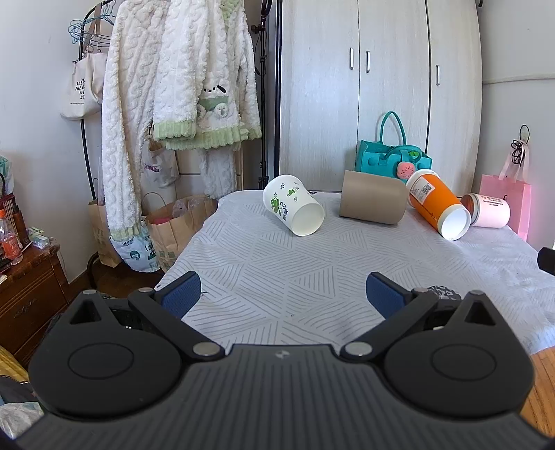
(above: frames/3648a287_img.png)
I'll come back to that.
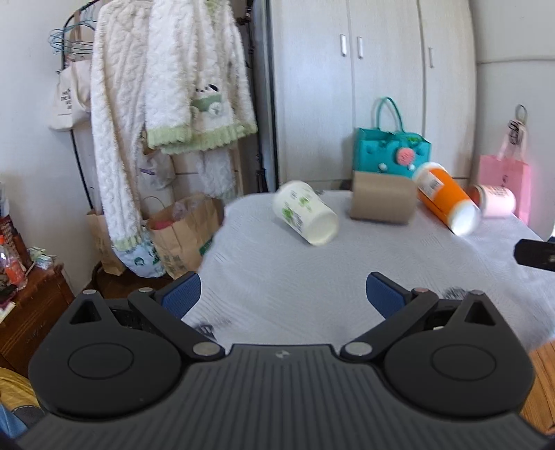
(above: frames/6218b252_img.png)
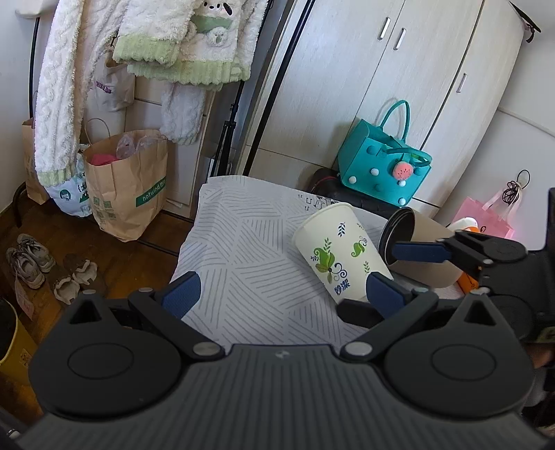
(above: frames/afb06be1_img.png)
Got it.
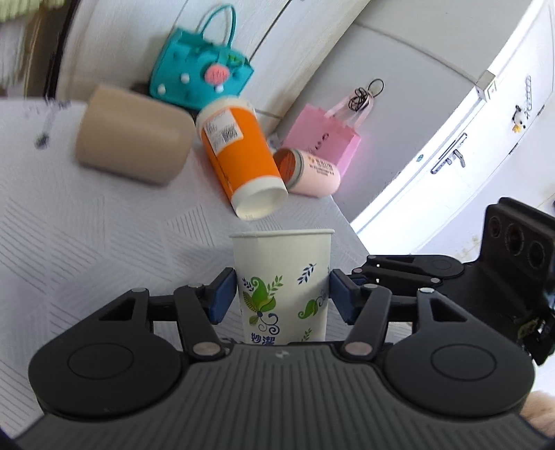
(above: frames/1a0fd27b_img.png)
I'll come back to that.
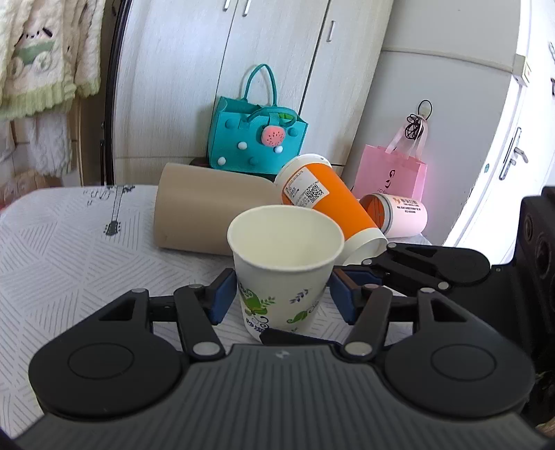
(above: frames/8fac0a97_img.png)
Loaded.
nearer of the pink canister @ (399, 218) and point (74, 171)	pink canister @ (399, 218)
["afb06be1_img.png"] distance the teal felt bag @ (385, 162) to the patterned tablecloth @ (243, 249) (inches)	27
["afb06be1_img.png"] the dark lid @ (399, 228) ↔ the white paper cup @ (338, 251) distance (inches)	5
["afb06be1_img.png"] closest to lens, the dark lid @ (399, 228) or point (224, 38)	dark lid @ (399, 228)
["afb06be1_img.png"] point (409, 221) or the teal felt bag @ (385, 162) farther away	teal felt bag @ (385, 162)
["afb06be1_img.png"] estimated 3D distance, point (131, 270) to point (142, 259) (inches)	3
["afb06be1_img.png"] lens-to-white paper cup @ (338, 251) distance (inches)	8
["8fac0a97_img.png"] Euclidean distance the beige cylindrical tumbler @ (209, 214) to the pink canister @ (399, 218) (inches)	9
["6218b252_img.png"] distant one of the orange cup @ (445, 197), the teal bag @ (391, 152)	teal bag
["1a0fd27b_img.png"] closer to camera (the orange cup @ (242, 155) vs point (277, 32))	orange cup @ (242, 155)
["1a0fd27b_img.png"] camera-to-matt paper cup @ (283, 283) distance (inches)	5
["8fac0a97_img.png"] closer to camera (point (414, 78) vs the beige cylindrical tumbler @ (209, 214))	beige cylindrical tumbler @ (209, 214)
